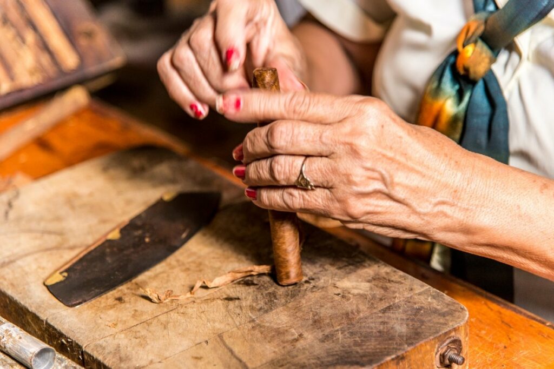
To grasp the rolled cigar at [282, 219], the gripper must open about 1.6 cm.
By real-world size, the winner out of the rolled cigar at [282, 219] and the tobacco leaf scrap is the rolled cigar.
